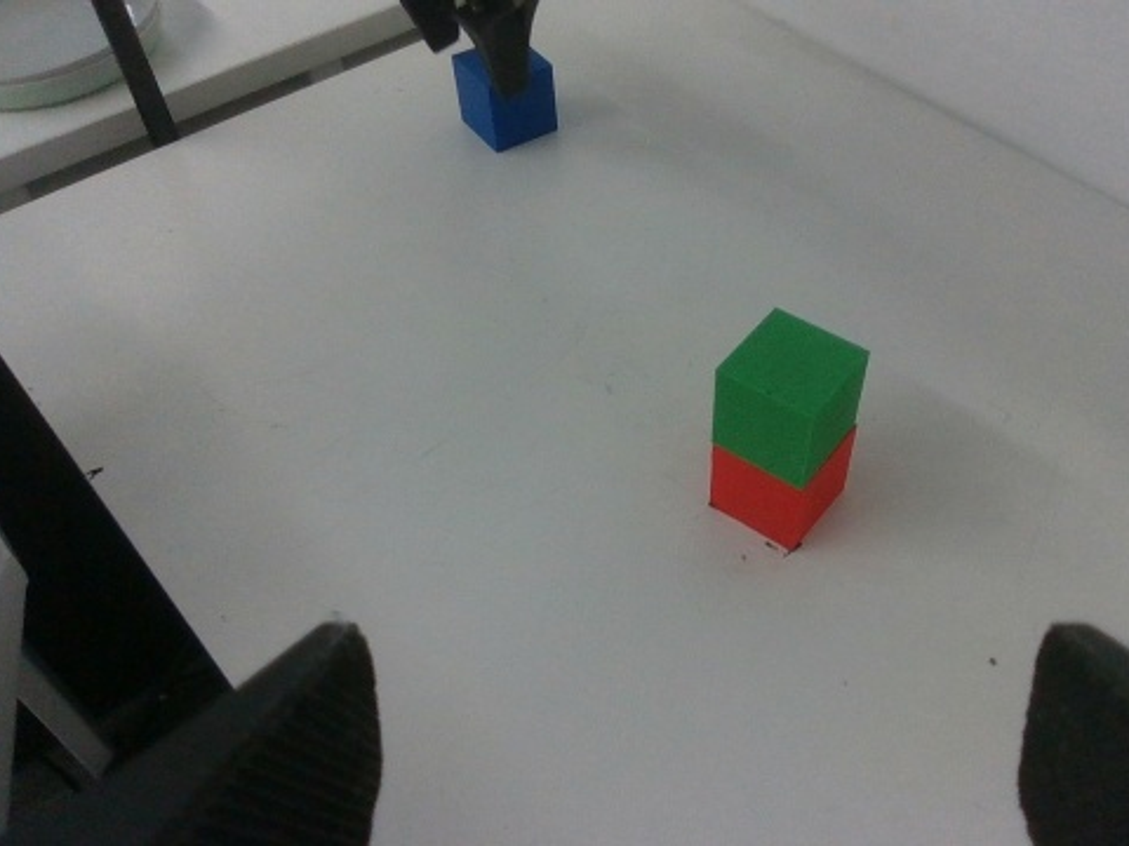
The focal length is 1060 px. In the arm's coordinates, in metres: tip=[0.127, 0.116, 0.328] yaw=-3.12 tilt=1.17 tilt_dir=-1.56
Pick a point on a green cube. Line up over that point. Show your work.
Green cube: at (793, 372)
Going straight down, the gripper lands: below the picture
Gap right in the picture ≈ 0.062 m
Gap up in the picture ≈ 0.289 m
Picture right, in the arm's axes = (cos(yaw), sin(yaw)) = (cos(-3.12), sin(-3.12)) = (-1.000, -0.022)
Picture up, in the arm's axes = (-sin(yaw), cos(yaw)) = (0.022, -1.000)
Move = gap right × picture right + gap up × picture up = 0.062 × (-1.000, -0.022) + 0.289 × (0.022, -1.000) = (-0.056, -0.290) m
Target = tip + move = (0.127, 0.116) + (-0.056, -0.290) = (0.071, -0.174) m
Length of the move = √((-0.056)² + (-0.290)²) = 0.295 m
Lined up to begin with (within 0.02 m)? 0.295 ≥ 0.02, so no
